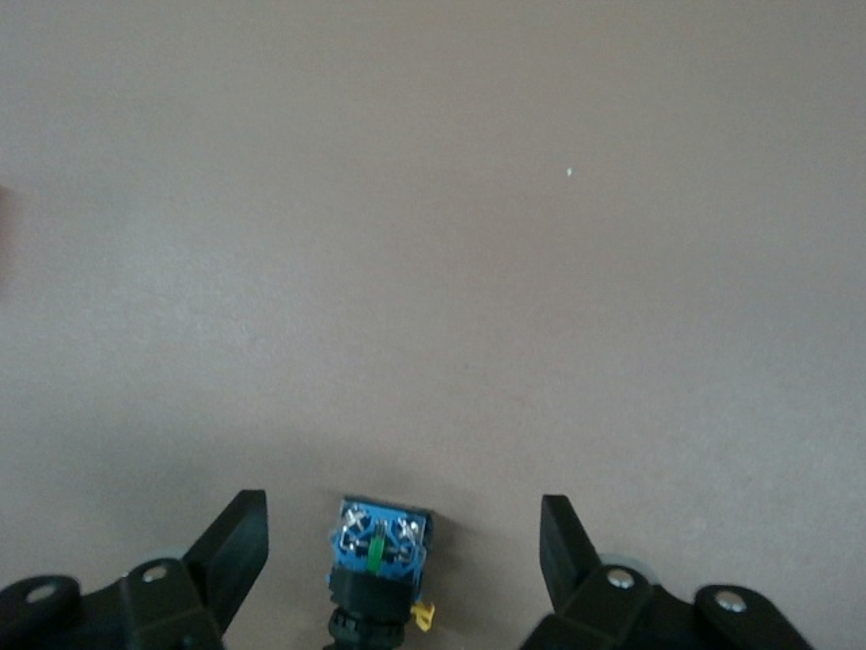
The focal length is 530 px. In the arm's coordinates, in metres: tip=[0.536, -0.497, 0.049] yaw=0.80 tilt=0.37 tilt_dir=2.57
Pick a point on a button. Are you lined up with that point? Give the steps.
Button: pixel (380, 558)
Spot straight below the gripper: (415, 521)
Error right in the picture ≈ -0.012 m
Error up in the picture ≈ -0.013 m
Picture right, in the arm's axes = (cos(yaw), sin(yaw)) = (cos(0.80), sin(0.80)) = (0.697, 0.717)
Picture up, in the arm's axes = (-sin(yaw), cos(yaw)) = (-0.717, 0.697)
Move = error right × picture right + error up × picture up = -0.012 × (0.697, 0.717) + (-0.013) × (-0.717, 0.697) = (0.001, -0.018) m
Goal = tip + move = (0.536, -0.497) + (0.001, -0.018) = (0.537, -0.515) m
Length of the move = √(0.001² + (-0.018)²) = 0.018 m
Lined up (within 0.02 m)? 0.018 < 0.02, so yes
